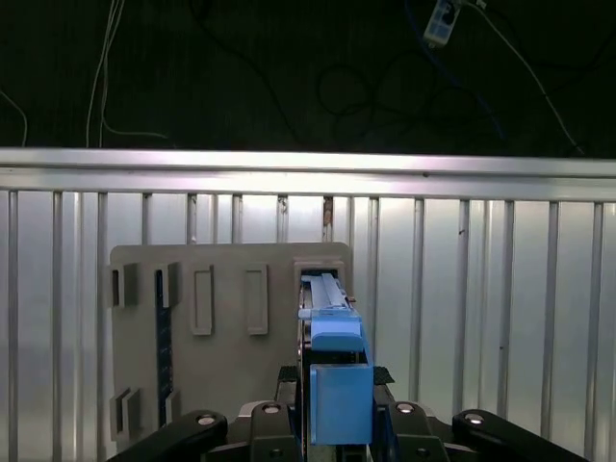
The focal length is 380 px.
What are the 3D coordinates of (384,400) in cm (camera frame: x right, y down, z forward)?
(2.6, 5.4, 12.6)

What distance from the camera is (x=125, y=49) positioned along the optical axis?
1.148 meters

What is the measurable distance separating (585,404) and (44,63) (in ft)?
4.900

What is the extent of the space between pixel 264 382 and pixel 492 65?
1.201 m

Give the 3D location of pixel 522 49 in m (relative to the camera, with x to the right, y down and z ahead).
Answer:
(0.655, -0.568, 1.144)

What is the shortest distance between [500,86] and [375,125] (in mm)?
401

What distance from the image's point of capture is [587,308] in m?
0.335

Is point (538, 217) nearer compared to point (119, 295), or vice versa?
point (119, 295)

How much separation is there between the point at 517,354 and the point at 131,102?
119.9 centimetres

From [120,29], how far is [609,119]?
1.517 meters

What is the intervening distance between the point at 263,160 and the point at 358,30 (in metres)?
1.000

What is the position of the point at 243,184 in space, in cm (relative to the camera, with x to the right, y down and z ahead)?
(-5.4, -4.6, 33.3)

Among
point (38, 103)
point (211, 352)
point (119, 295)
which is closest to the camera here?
point (119, 295)

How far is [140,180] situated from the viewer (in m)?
0.332

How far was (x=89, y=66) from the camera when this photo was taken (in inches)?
45.28

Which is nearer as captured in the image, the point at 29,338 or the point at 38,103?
the point at 29,338

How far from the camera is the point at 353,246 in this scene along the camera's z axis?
0.335 metres

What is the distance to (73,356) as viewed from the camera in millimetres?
335

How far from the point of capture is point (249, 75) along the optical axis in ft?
3.751

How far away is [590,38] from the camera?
3.759ft

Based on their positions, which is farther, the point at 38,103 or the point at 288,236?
the point at 38,103

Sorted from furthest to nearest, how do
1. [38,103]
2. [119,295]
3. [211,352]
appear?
[38,103] → [211,352] → [119,295]

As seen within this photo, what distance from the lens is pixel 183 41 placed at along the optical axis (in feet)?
3.753
